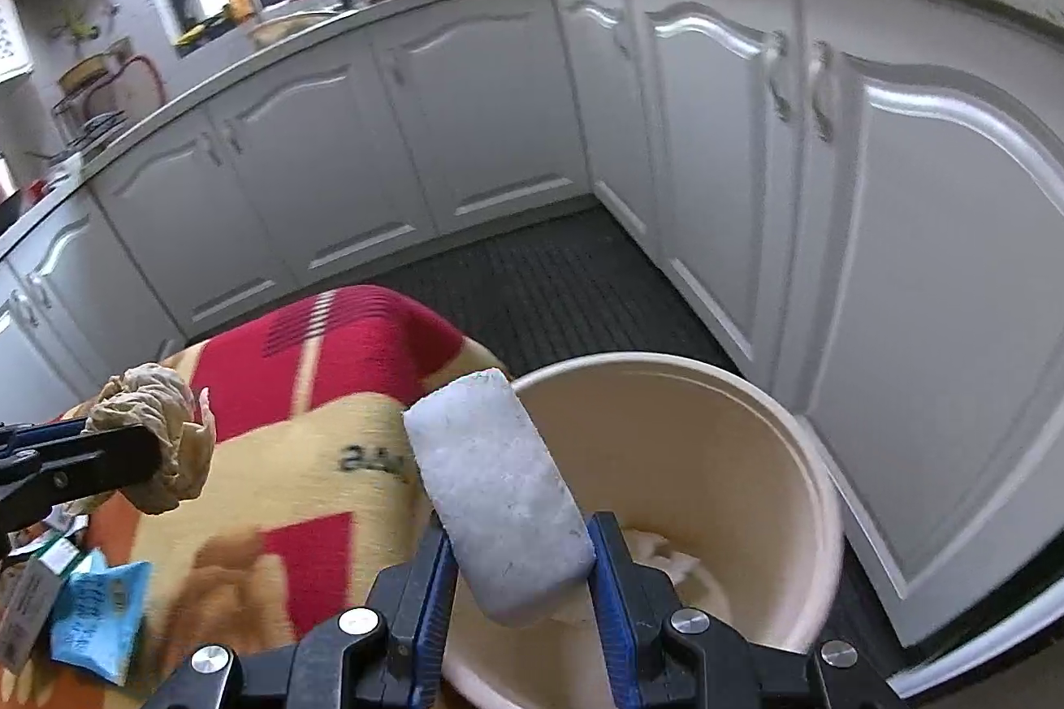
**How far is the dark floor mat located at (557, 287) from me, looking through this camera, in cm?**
119.5 centimeters

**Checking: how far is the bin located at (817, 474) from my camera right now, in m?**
0.259 meters

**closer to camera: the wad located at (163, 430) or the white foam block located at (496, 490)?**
the white foam block

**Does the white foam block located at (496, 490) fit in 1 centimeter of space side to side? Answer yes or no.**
no

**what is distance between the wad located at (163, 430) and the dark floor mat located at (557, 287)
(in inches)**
44.1 inches

